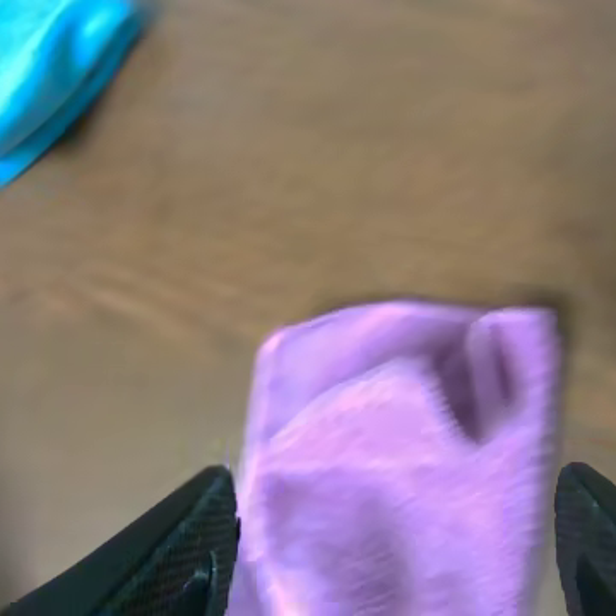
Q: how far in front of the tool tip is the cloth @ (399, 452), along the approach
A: around 12.9cm
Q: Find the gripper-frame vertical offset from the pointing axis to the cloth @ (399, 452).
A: 9.3cm down
